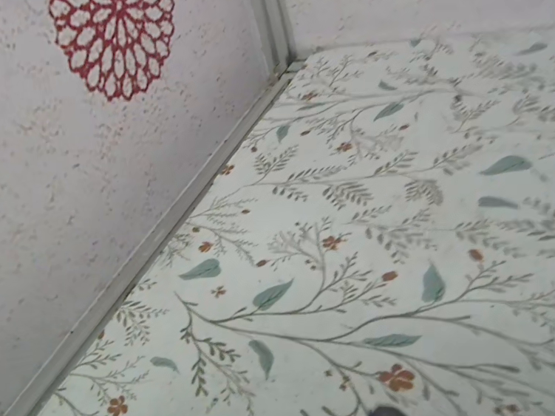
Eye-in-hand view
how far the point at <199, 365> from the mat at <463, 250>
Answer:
roughly 179 mm
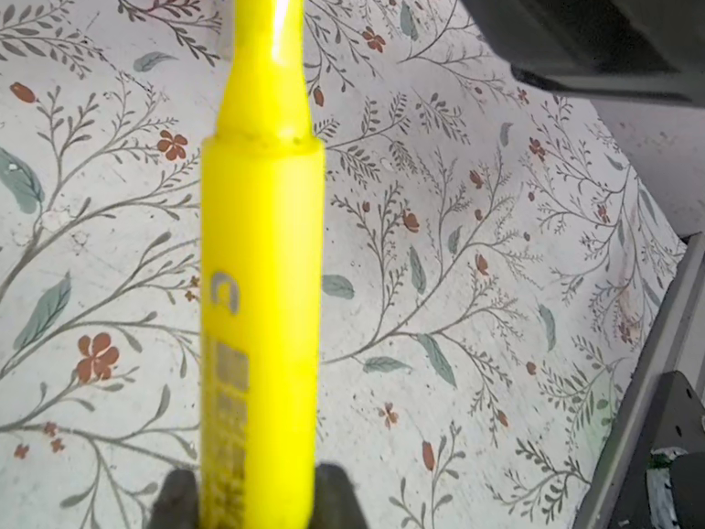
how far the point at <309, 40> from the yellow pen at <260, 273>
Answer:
roughly 290 mm
